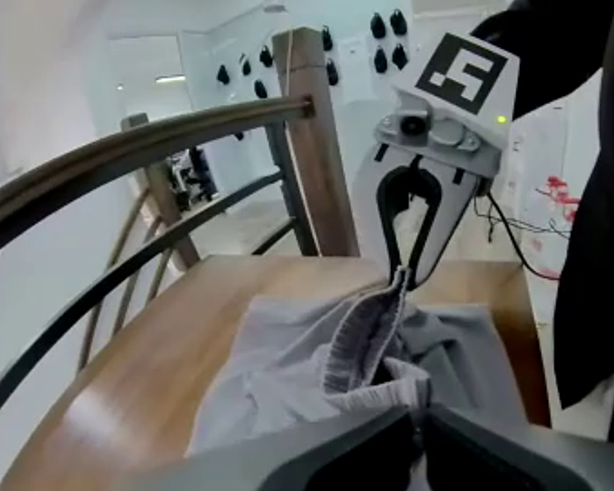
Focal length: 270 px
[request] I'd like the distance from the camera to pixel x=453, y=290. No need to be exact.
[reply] 28 centimeters.
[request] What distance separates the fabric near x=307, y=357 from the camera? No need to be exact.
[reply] 26 centimeters.
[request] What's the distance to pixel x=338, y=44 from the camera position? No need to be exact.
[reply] 257 centimeters.
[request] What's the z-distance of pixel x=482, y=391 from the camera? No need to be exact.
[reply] 16 centimeters.
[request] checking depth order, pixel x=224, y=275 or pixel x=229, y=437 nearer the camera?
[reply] Pixel x=229, y=437.
